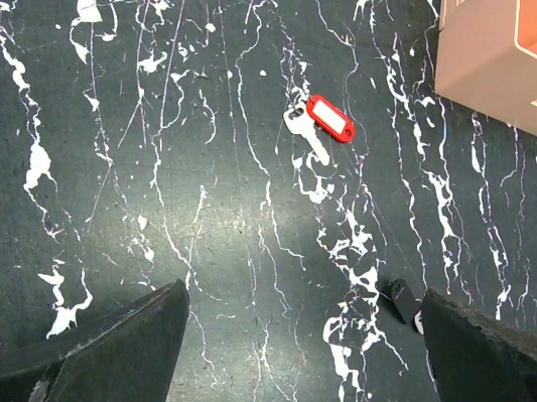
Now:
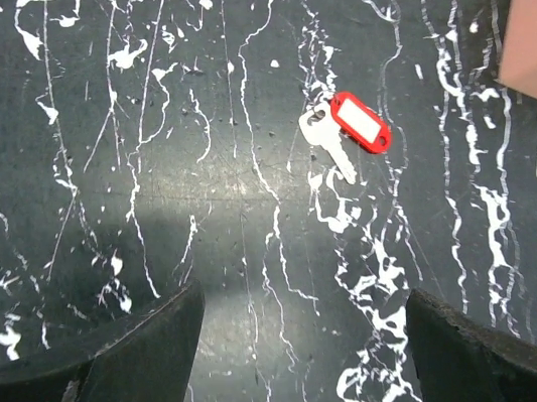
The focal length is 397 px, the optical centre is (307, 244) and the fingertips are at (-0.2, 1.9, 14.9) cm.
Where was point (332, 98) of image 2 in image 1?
[307, 100]
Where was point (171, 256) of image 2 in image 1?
[186, 216]
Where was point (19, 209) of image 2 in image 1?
[67, 175]
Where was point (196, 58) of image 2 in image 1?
[204, 67]
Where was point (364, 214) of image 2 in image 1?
[337, 189]
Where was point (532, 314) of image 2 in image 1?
[479, 278]
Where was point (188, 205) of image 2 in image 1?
[199, 176]
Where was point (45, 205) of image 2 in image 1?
[87, 172]
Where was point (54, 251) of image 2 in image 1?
[93, 209]
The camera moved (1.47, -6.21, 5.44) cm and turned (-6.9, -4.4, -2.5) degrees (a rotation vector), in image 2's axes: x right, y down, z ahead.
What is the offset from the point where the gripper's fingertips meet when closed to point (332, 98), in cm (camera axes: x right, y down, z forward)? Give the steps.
In image 1: (307, 100)
Lens distortion: small
Corrected for the turn = (307, 100) rotated by (6.9, 4.4, 2.5) degrees = (346, 43)
Parallax in y = 43 − 98 = -55 px
Pixels from centre = 43 − 244 = -201 px
Depth = (focal length × move down − pixels from centre × move ahead) / parallax = (397 × (-6.21) − (-201) × 5.44) / (-55) = (-2465.37 − (-1093.44)) / (-55) = -1371.93 / (-55) = 24.9 cm
Right of the camera = (x − centre x) × depth / focal length = (332 − 307) × 24.9 / 397 = 1.6 cm
Down from the camera = (y − centre y) × depth / focal length = (98 − 244) × 24.9 / 397 = -9.2 cm
Offset = (right, down, depth) − fingertips = (1.6, -9.2, 24.9) − (-0.2, 1.9, 14.9) = (1.8, -11.1, 10.0) cm
Between the fingers? no
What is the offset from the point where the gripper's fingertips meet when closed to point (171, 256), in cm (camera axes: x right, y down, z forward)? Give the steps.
In image 1: (186, 216)
Lens distortion: small
Corrected for the turn = (186, 216) rotated by (6.9, 4.4, 2.5) degrees = (219, 164)
Parallax in y = 164 − 256 = -92 px
Pixels from centre = 164 − 244 = -80 px
Depth = (focal length × move down − pixels from centre × move ahead) / parallax = (397 × (-6.21) − (-80) × 5.44) / (-92) = (-2465.37 − (-435.2)) / (-92) = -2030.17 / (-92) = 22.1 cm
Right of the camera = (x − centre x) × depth / focal length = (171 − 307) × 22.1 / 397 = -7.6 cm
Down from the camera = (y − centre y) × depth / focal length = (256 − 244) × 22.1 / 397 = 0.7 cm
Offset = (right, down, depth) − fingertips = (-7.6, 0.7, 22.1) − (-0.2, 1.9, 14.9) = (-7.4, -1.2, 7.2) cm
Between the fingers? no
